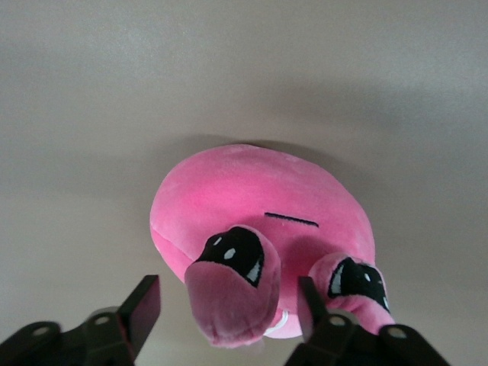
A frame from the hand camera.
| the pink toy physical width | 15.5 centimetres. |
